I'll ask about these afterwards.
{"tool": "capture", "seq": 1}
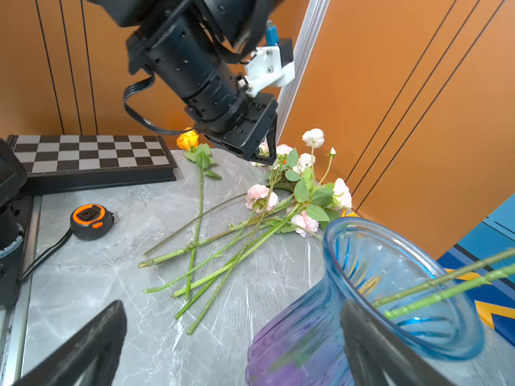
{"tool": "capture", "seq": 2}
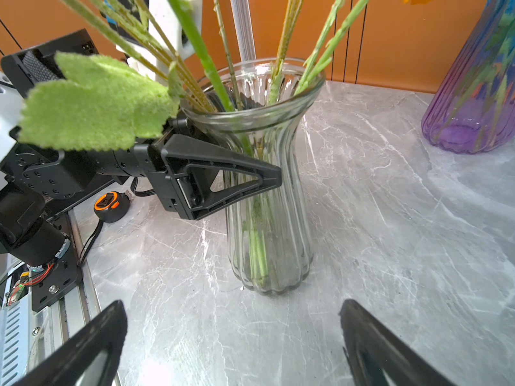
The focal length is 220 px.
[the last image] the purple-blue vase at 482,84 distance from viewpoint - 32.5 centimeters
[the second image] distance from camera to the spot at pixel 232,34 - 76.8 centimeters
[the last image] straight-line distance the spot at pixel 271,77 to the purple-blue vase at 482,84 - 33.7 centimeters
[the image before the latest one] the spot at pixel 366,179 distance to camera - 67.2 centimeters
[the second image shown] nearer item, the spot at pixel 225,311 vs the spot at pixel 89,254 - The spot at pixel 225,311
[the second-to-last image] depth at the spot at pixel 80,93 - 47.1 centimeters
